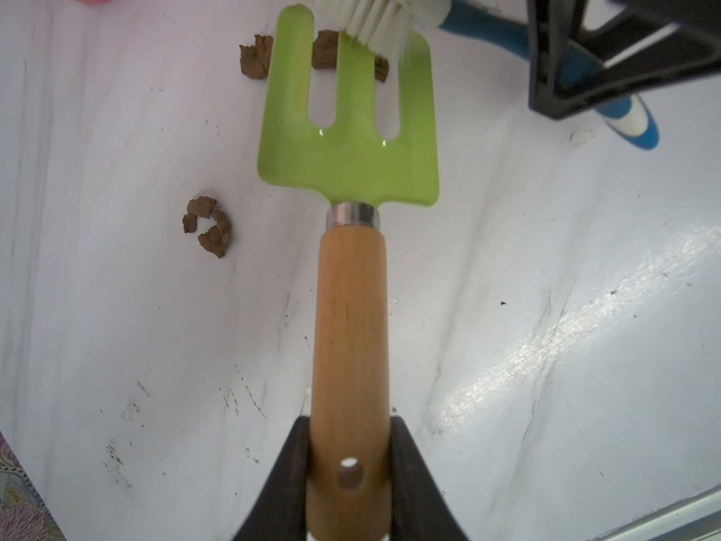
Compute the depth of the surface at (572, 413) in camera coordinates. In mm, please. A rough figure will do. Answer in a sentence.
The z-distance from the camera to the surface at (572, 413) is 185 mm.
Depth estimate for the surface at (242, 371), please. In mm, please. A rough figure will do. Answer in a sentence.
The distance from the camera to the surface at (242, 371) is 252 mm.
What is the true 3D distance from the surface at (285, 153) to the surface at (276, 101)? In mm, please. A rough figure will do. Answer in a sentence.
The surface at (285, 153) and the surface at (276, 101) are 19 mm apart.
Along the viewing direction, how far away is the surface at (336, 307)? In mm, please. A rough figure will do. Answer in a sentence.
The range from the camera to the surface at (336, 307) is 85 mm.
Work out how far the surface at (276, 101) is from the camera's viewpoint. In mm, please. A rough figure will do. Answer in a sentence.
Seen from the camera, the surface at (276, 101) lies at a depth of 109 mm.
How far into the scene is the surface at (680, 344), counting from the camera? In mm, please. A rough figure will do. Answer in a sentence.
The surface at (680, 344) is at a depth of 165 mm.
